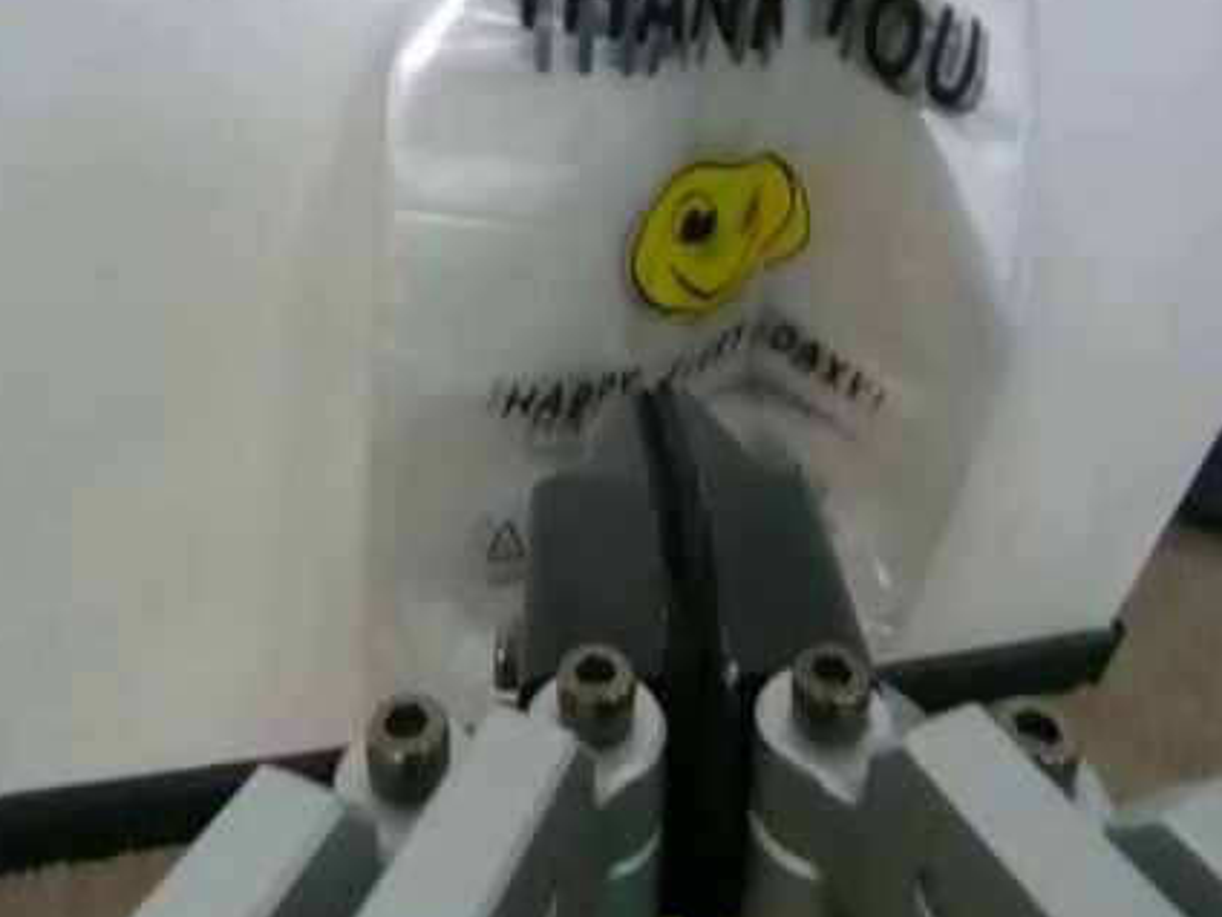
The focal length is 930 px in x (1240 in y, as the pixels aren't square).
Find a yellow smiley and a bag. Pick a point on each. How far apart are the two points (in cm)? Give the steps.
Yellow smiley: at (724, 223), depth ≈ 44.1 cm
Bag: at (710, 111), depth ≈ 41.0 cm
Difference in the image plane ≈ 3.4 cm
Depth difference = 44.1 − 41.0 = 3.1 cm
Distance = √(difference in the image plane² + depth difference²) = √(3.4² + 3.1²) = 4.6 cm
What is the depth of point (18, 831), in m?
0.55
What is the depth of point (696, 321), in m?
0.46
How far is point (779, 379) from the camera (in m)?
0.52
